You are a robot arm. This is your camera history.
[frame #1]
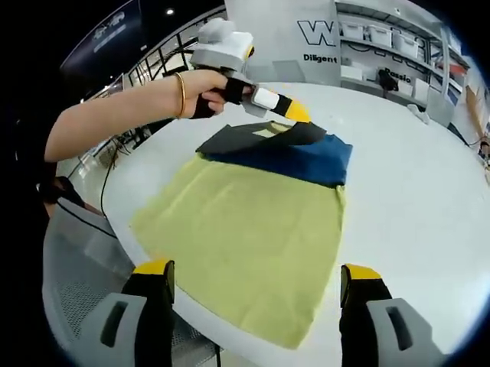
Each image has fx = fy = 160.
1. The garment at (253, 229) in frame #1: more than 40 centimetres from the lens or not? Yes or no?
No
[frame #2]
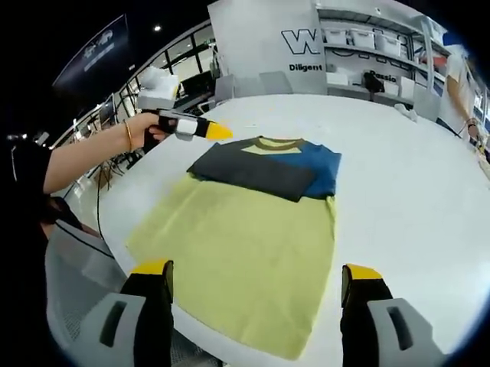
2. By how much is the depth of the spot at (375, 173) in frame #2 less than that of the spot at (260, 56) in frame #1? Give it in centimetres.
158.6
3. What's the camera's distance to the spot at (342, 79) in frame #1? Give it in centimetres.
133.2
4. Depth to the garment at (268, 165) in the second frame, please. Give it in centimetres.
35.0
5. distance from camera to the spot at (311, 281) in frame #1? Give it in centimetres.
16.1
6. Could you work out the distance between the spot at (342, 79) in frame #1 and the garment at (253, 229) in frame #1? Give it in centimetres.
204.3
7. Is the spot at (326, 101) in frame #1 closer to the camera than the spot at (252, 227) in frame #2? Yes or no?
No
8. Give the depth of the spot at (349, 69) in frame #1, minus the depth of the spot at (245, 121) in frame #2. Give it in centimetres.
59.8
